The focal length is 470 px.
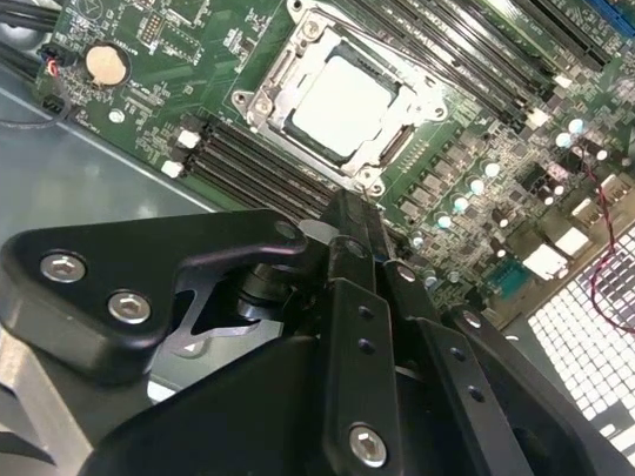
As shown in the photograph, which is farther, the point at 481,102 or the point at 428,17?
the point at 481,102

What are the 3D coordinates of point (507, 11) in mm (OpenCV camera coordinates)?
(97, -116, 236)

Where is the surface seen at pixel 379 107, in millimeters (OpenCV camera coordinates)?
(33, -71, 252)

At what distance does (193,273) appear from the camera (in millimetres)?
89

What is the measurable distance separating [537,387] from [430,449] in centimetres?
3.7

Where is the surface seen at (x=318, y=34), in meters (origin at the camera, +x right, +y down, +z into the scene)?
(0.000, -0.103, 0.236)

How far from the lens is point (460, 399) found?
0.079 m

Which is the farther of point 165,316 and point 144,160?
point 144,160

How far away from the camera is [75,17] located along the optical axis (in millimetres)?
237

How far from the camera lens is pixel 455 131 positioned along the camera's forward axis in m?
0.267

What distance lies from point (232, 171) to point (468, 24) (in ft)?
0.494

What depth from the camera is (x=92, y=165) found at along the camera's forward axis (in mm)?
269

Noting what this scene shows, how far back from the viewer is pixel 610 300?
0.800 feet

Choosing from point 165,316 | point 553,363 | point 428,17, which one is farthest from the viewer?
point 553,363

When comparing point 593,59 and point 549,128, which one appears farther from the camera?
point 549,128

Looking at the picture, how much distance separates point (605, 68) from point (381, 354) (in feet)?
0.817

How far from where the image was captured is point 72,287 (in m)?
0.069

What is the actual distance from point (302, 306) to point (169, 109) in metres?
0.188

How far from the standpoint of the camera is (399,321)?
0.106 metres

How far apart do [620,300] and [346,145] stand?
16.6cm

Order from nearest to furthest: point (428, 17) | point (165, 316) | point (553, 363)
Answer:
1. point (165, 316)
2. point (428, 17)
3. point (553, 363)

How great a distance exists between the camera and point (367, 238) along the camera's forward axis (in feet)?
0.450
